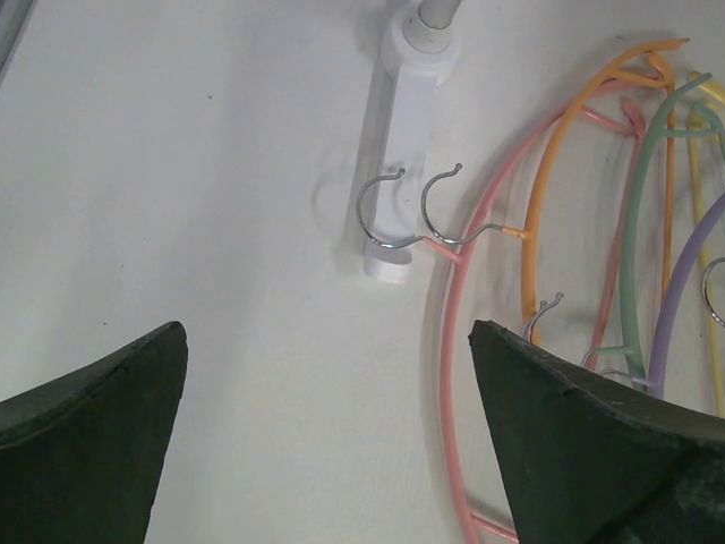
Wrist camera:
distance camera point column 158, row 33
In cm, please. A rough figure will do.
Point column 158, row 33 sits about 35 cm away.
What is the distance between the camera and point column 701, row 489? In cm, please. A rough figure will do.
That's 6 cm.
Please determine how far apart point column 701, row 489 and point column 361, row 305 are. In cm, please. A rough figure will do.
~28 cm
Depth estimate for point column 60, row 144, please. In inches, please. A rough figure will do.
Approximately 13 in.
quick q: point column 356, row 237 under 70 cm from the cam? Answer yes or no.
yes
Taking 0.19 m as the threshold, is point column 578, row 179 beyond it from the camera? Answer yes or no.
yes
